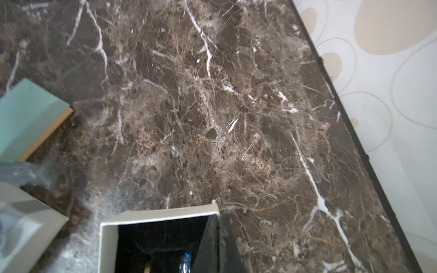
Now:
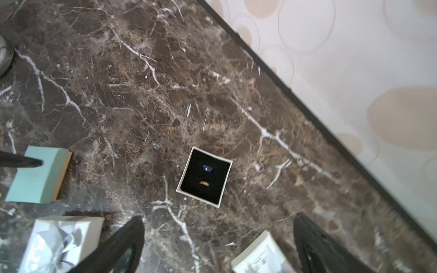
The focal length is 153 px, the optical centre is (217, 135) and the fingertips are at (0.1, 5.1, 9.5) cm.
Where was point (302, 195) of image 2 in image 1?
out of view
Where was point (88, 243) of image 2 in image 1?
[22, 257]
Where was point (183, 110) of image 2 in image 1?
[226, 122]
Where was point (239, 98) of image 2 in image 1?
[301, 139]
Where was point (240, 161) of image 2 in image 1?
[275, 229]
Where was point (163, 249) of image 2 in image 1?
out of view
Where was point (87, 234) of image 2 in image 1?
[28, 241]
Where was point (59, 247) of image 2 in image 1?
out of view
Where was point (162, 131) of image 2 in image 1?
[190, 136]
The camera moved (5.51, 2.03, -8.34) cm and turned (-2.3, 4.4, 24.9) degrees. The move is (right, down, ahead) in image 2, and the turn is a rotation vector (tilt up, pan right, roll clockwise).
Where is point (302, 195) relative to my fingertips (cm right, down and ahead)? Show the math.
Match in image 1: out of view, so can't triangulate
Depth by eye ≈ 27.9 cm
Right of the camera ≈ 15.4 cm
Down from the camera ≈ 10.1 cm
Offset = (right, down, depth) - fingertips = (15.4, 10.1, 27.9) - (0.1, 5.1, 9.5) = (15.3, 5.0, 18.4) cm
Between the fingers? no
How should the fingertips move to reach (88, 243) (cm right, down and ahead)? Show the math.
Match in image 1: (22, 257)
Lens distortion: small
Without the rotation = (22, 257) rotated by (2.3, -4.4, -24.9) degrees = (73, 333)
Shift in y = 333 - 243 = 90 px
Pixels from centre = 333 - 135 = 198 px
Depth = (focal length · move down - pixels from centre · move ahead) / shift = (153 · 2.03 - 198 · (-8.34)) / 90 = (310.59 - (-1651.32)) / 90 = 1961.91 / 90 = 21.8 cm
Right of the camera ≈ -18.5 cm
Down from the camera ≈ 14.4 cm
Offset = (right, down, depth) - fingertips = (-18.5, 14.4, 21.8) - (0.1, 5.1, 9.5) = (-18.6, 9.3, 12.3) cm
Between the fingers? no
